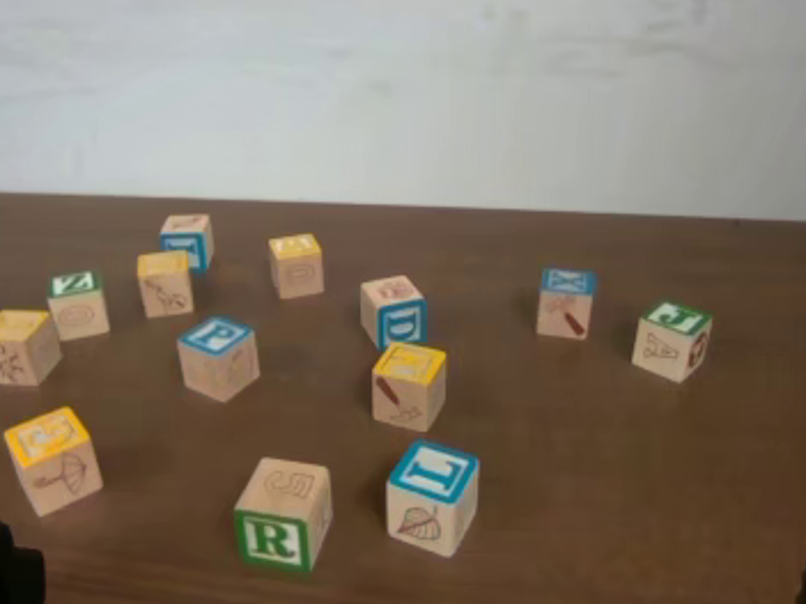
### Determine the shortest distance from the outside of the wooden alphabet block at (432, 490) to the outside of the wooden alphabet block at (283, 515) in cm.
2

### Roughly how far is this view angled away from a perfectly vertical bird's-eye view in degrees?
60

